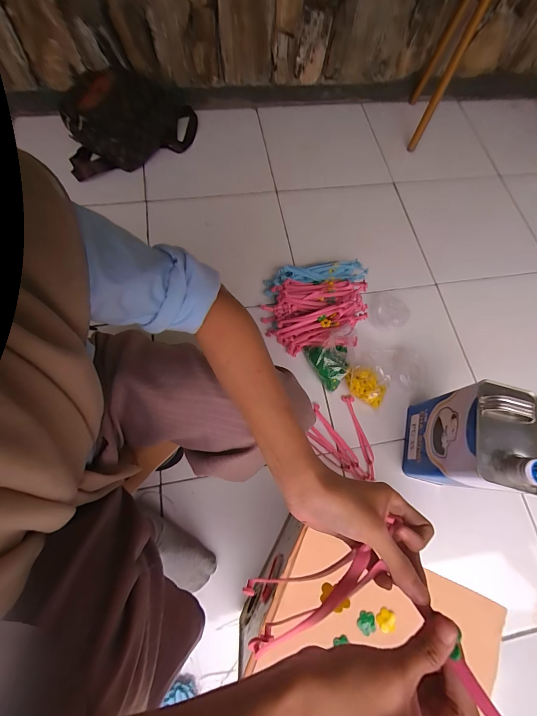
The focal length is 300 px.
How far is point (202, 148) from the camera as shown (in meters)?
1.001

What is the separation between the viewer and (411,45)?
0.926 metres

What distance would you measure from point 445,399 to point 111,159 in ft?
3.388

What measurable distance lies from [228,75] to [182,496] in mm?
1210

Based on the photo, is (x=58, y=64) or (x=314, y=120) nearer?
(x=58, y=64)

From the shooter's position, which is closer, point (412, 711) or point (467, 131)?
point (412, 711)

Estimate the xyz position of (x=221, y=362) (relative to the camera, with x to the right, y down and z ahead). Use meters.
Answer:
(-0.046, 0.005, 0.288)

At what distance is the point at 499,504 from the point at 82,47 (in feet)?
5.187

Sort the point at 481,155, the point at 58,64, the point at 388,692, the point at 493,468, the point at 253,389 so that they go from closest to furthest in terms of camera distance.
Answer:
the point at 388,692 < the point at 253,389 < the point at 493,468 < the point at 58,64 < the point at 481,155

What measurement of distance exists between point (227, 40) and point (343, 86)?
414 mm

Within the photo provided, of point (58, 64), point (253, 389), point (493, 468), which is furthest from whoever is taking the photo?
point (58, 64)

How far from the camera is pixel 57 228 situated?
7.23 inches

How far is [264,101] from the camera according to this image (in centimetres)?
97.8

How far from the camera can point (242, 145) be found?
3.186 feet

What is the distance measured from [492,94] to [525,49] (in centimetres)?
12.9

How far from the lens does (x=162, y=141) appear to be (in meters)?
0.876

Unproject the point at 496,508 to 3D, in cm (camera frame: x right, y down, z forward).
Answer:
(54.0, 35.6, 70.4)

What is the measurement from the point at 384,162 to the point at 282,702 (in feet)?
4.025

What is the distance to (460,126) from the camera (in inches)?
40.78

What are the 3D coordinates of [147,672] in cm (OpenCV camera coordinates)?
(-11.7, 30.6, 28.9)

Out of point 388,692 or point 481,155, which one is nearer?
point 388,692

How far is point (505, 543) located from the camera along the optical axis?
0.668 m

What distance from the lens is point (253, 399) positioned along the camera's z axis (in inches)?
10.70
